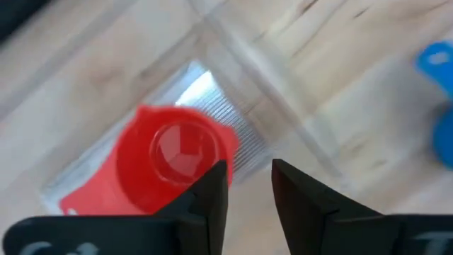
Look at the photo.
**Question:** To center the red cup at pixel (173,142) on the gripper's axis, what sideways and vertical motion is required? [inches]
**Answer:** It's 2.3 inches to the left and 1.0 inches down.

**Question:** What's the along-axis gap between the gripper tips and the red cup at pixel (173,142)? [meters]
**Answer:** I'd say 0.090 meters.

